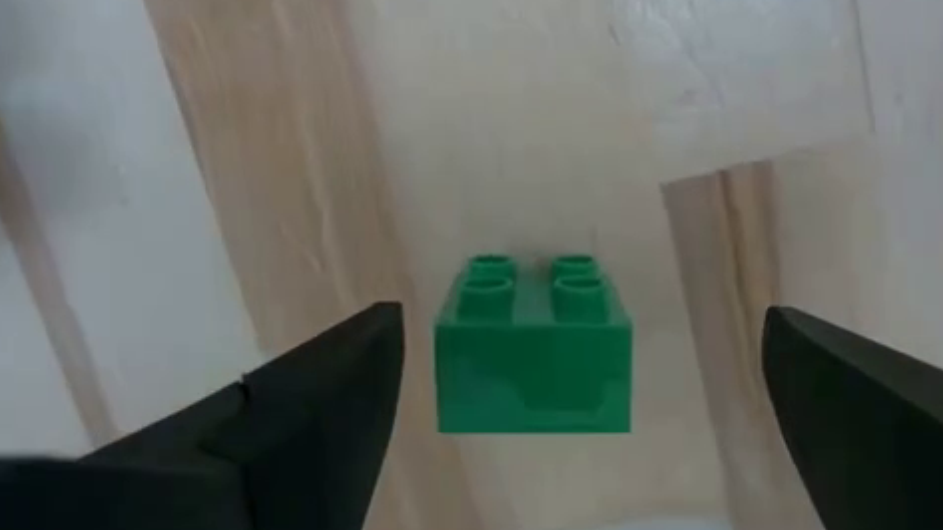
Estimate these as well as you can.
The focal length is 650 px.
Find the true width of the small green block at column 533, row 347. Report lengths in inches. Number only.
1.3
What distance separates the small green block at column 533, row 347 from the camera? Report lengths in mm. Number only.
105
